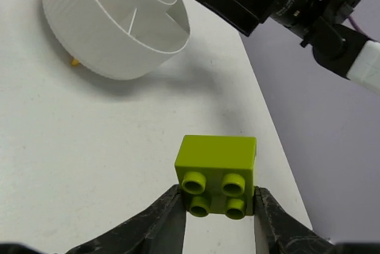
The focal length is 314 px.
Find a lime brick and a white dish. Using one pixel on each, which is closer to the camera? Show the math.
Lime brick: at (215, 173), depth ≈ 12.6 cm
White dish: at (103, 48), depth ≈ 31.9 cm
Comparison: 12.6 < 31.9
Closer: lime brick
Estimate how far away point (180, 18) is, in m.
0.395
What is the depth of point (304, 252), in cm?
7.2
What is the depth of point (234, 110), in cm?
61.2
